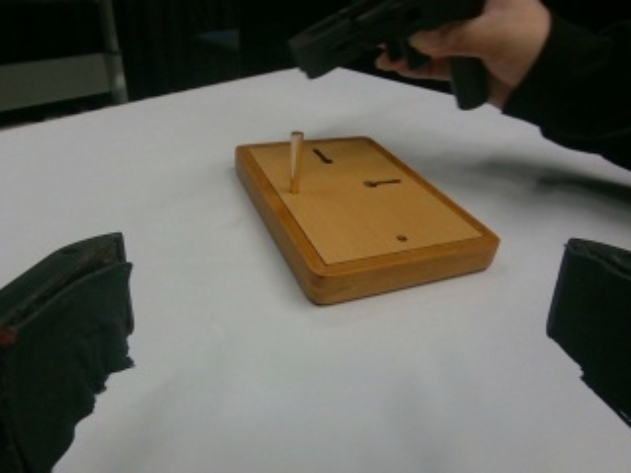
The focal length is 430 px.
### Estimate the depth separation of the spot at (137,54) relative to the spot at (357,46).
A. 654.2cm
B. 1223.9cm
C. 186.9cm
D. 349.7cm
C.

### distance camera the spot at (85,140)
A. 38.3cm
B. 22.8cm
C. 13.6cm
A.

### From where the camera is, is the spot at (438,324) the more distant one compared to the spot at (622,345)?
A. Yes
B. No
A.

